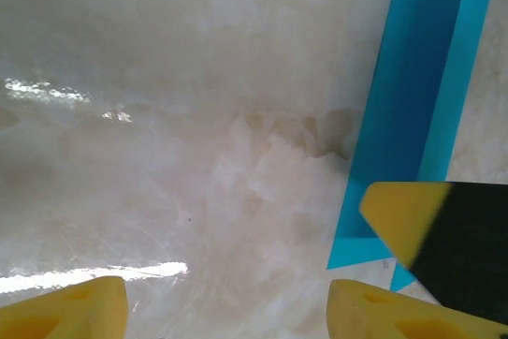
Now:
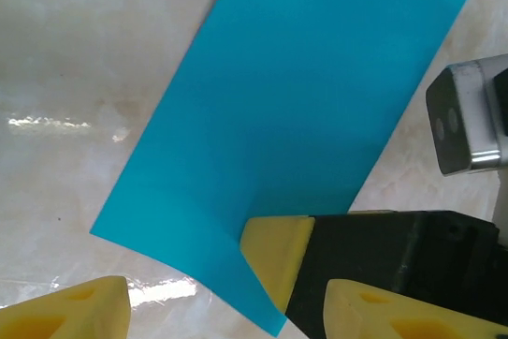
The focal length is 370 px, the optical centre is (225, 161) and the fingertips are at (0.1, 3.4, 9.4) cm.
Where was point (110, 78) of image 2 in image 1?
[246, 93]
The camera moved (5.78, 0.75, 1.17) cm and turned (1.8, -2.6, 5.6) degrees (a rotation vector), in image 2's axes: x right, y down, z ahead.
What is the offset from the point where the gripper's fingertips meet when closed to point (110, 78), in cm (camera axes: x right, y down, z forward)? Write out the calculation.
Match in image 1: (246, 93)
Lens distortion: small
With the camera's turn undone = (246, 93) rotated by (-1.8, 2.6, -5.6) degrees = (257, 102)
Parallax in x = 257 − 110 = 147 px
Pixels from centre = 257 − 225 = 32 px
Depth = (focal length × move right − pixels from centre × move ahead) ÷ parallax = (370 × 5.78 − 32 × 1.17) ÷ 147 = (2138.6 − 37.44) ÷ 147 = 2101.16 ÷ 147 = 14.3 cm
Right of the camera = (x − centre x) × depth ÷ focal length = (110 − 225) × 14.3 ÷ 370 = -4.4 cm
Down from the camera = (y − centre y) × depth ÷ focal length = (78 − 161) × 14.3 ÷ 370 = -3.2 cm
From the fingertips = (right, down, depth) − fingertips = (-4.4, -3.2, 14.3) − (0.1, 3.4, 9.4) = (-4.5, -6.6, 4.9) cm
Between the fingers? no
